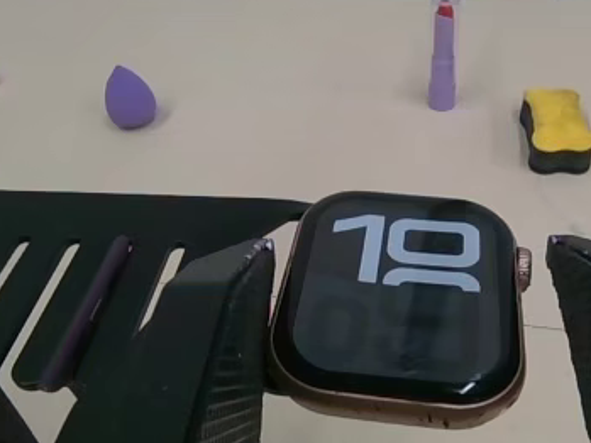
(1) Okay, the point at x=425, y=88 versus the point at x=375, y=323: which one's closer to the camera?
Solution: The point at x=375, y=323
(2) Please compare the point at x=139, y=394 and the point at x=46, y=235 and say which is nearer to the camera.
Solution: The point at x=139, y=394
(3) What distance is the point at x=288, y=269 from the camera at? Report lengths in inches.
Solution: About 4 in
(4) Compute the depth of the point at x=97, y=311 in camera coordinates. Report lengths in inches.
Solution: About 4 in
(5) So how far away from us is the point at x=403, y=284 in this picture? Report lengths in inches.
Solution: About 4 in
